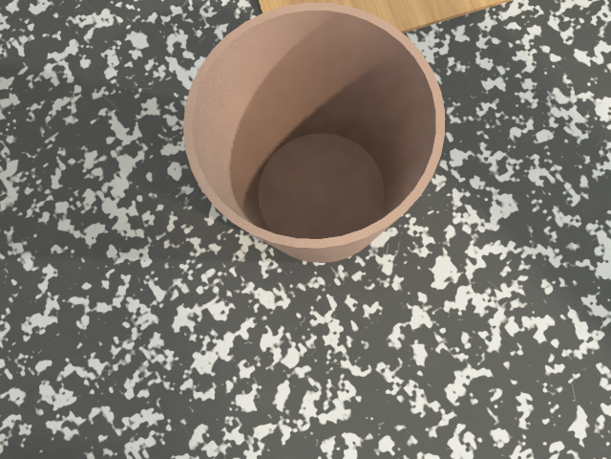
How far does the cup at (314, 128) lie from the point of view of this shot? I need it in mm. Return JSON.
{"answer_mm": 341}

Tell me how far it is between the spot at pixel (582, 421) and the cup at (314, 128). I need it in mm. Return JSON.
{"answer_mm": 166}

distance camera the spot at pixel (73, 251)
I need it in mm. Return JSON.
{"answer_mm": 341}

